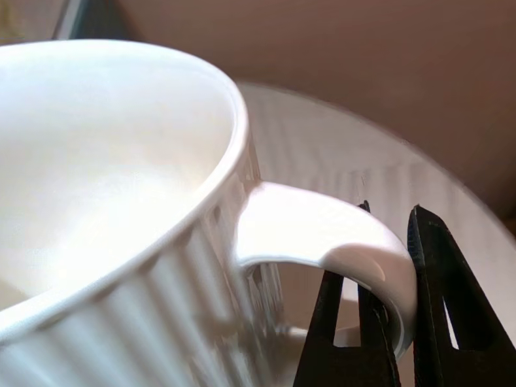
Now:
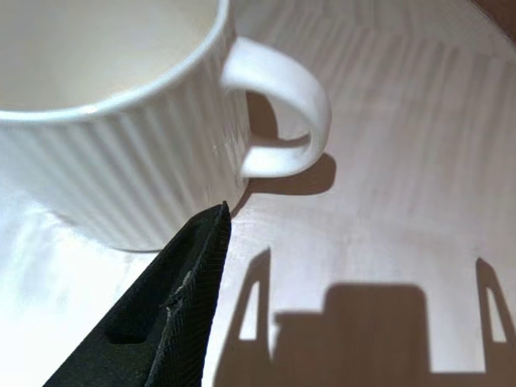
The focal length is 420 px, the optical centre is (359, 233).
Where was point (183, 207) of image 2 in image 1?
out of view
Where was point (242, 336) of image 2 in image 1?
out of view
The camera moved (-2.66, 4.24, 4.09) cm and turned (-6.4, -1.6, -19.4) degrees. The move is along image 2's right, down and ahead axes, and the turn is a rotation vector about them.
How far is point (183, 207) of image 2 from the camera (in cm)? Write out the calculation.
In image 1: out of view, so can't triangulate
Estimated depth ≈ 15.8 cm
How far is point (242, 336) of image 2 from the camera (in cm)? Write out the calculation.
In image 1: out of view, so can't triangulate
Estimated depth ≈ 17.6 cm
